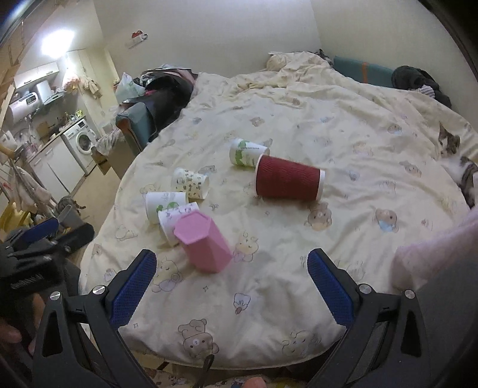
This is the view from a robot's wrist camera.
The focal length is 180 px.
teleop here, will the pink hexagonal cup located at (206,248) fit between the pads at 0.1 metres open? yep
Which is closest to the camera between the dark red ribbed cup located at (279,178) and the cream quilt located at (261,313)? The cream quilt is the nearer one.
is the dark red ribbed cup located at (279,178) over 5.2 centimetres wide yep
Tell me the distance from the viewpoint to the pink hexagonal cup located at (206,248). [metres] 0.228 metres or so.
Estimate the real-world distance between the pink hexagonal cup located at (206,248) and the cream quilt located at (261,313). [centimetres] It's about 11.8 centimetres.
